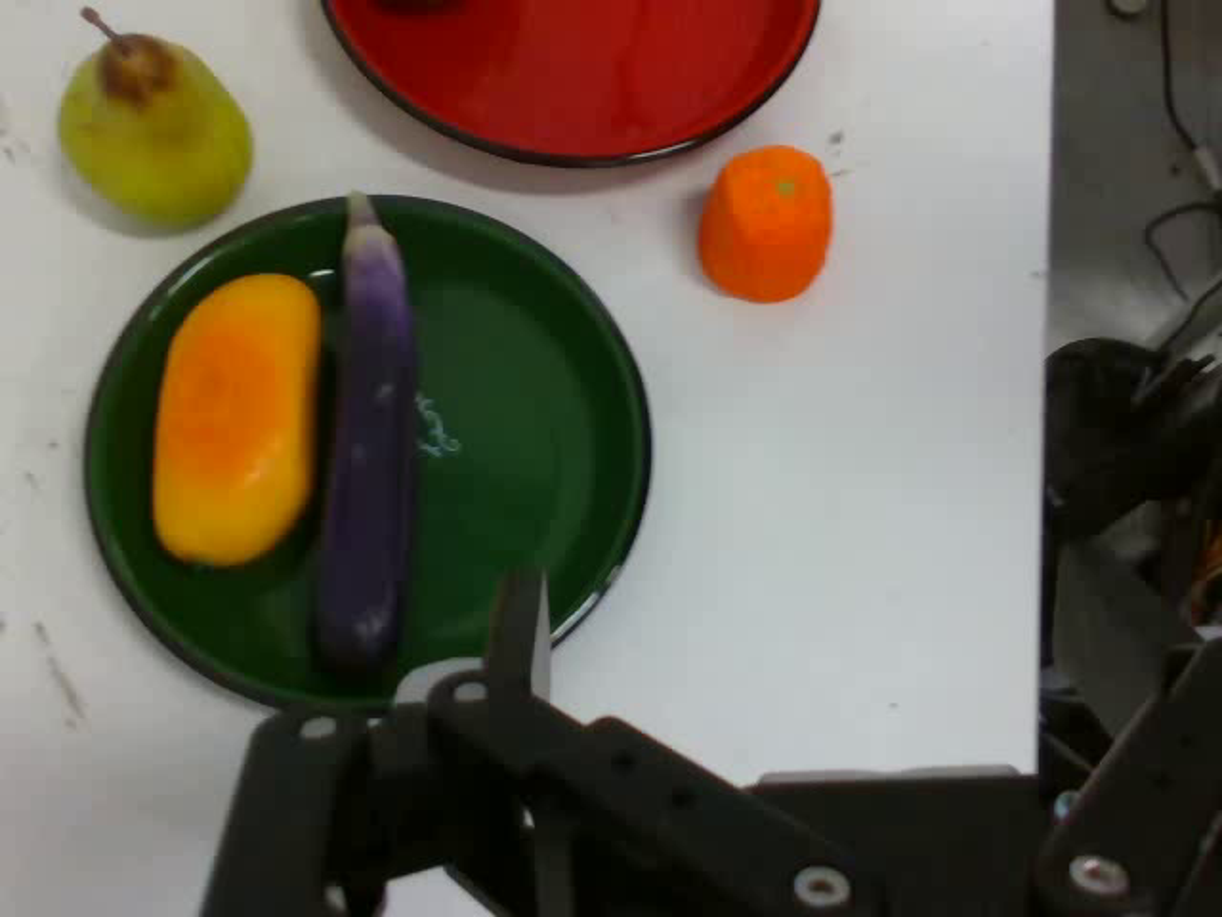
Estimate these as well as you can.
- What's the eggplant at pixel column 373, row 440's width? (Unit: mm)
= 32
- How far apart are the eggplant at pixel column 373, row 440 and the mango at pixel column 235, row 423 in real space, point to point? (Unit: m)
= 0.051
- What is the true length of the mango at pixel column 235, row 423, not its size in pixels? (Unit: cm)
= 11.5
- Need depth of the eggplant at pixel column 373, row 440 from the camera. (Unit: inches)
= 17.6
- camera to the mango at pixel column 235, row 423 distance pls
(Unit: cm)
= 43.9
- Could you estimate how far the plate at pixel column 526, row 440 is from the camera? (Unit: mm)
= 492
